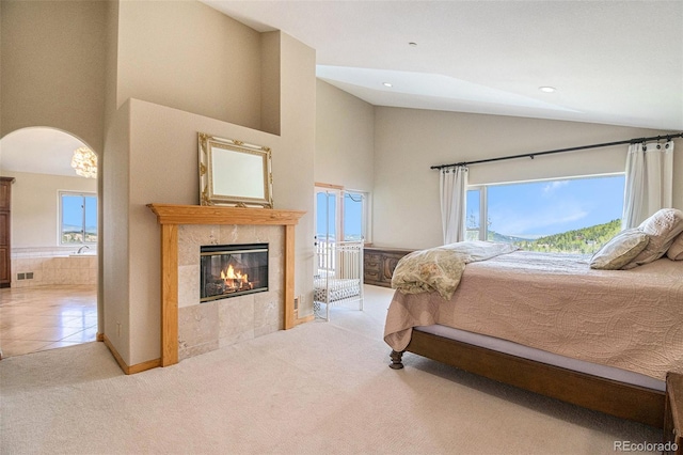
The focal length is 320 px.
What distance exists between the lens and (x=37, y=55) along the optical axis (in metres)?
3.07

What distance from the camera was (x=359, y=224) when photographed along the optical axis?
7.21 metres

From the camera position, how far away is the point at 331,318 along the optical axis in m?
4.22

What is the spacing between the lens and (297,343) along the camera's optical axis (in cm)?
335

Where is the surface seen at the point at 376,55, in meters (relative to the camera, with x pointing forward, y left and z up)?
(3.69, -0.40, 1.97)

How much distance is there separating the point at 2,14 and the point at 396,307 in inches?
175

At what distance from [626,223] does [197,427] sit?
5273 mm

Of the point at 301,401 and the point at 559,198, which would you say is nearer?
the point at 301,401

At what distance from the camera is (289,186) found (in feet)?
12.9

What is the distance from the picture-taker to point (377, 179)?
7.25 metres

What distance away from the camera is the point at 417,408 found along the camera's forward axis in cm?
215

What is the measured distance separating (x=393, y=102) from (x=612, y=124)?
3.55 m

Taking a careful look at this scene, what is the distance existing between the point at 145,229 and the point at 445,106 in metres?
5.07

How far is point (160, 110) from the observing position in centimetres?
284

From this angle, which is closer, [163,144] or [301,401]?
[301,401]

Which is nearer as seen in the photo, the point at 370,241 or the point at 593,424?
the point at 593,424

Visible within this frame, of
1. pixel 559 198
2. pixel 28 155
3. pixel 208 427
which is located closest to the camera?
pixel 208 427

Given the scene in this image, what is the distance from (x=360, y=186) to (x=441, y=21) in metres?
4.52

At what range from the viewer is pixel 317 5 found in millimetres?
3004

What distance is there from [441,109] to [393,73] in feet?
6.92

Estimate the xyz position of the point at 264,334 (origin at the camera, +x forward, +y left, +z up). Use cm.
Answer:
(358, 86, -119)

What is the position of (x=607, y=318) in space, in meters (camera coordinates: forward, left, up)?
(1.88, -1.55, -0.53)

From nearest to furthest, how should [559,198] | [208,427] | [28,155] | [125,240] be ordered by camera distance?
[208,427] < [125,240] < [559,198] < [28,155]
